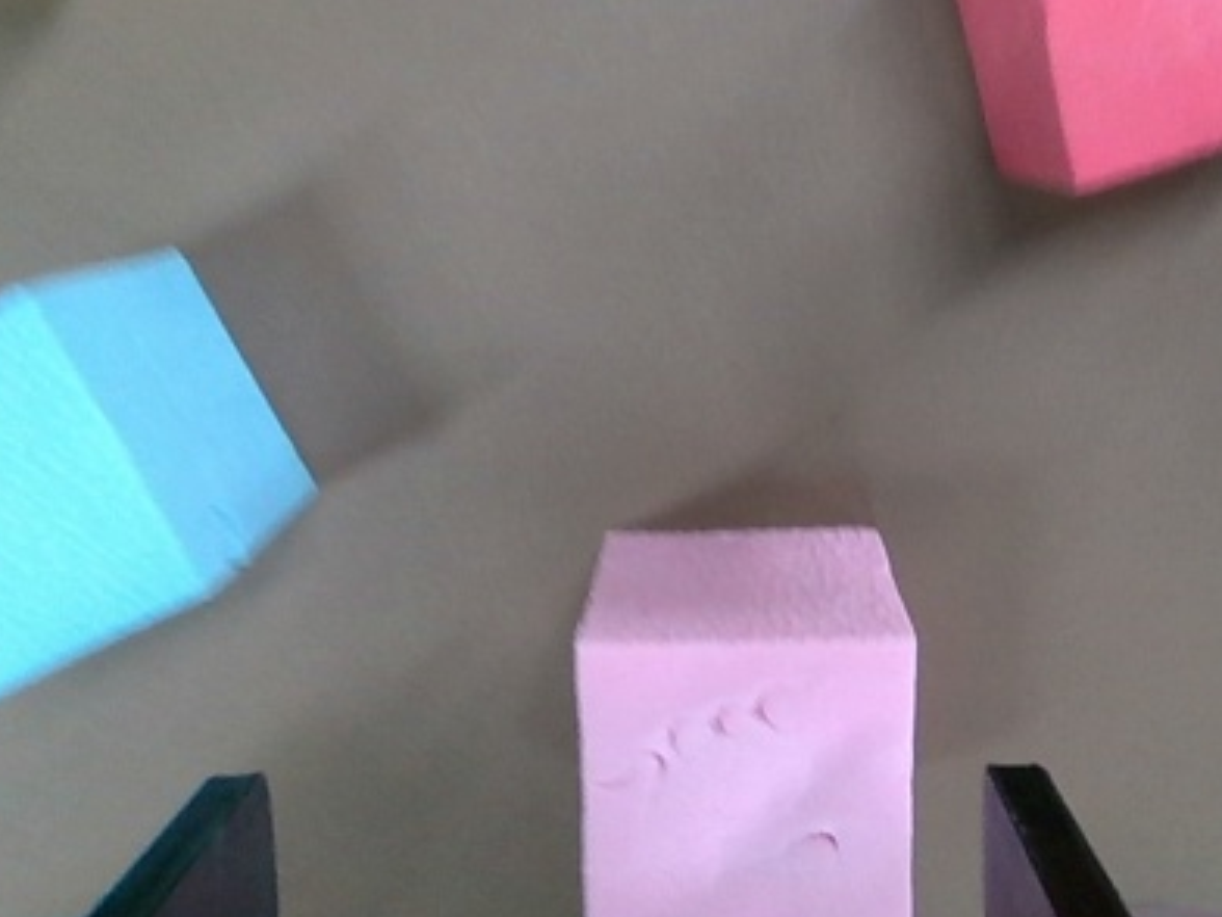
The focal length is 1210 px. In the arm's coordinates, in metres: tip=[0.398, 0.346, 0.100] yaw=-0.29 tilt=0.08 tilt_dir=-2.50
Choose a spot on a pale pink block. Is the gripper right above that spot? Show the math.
Pale pink block: pixel (749, 743)
Going straight down, the gripper lands at: (655, 652)
Error right in the picture ~ 0.015 m
Error up in the picture ~ -0.016 m
Picture right, in the arm's axes = (cos(yaw), sin(yaw)) = (cos(-0.29), sin(-0.29)) = (0.958, -0.286)
Picture up, in the arm's axes = (-sin(yaw), cos(yaw)) = (0.286, 0.958)
Move = error right * picture right + error up * picture up = 0.015 * (0.958, -0.286) + (-0.016) * (0.286, 0.958) = (0.010, -0.020) m
Goal = tip + move = (0.398, 0.346) + (0.010, -0.020) = (0.408, 0.326) m
Distance to move = sqrt(0.010**2 + (-0.020)**2) = 0.022 m
Lined up (within 0.02 m)? 0.022 >= 0.02, so no
